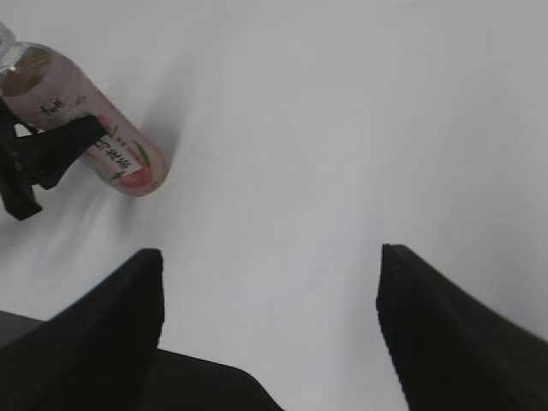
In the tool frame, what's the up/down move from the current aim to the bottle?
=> 10mm up
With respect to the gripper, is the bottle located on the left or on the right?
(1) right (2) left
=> (2) left
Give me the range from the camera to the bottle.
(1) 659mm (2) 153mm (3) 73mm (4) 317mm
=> (4) 317mm
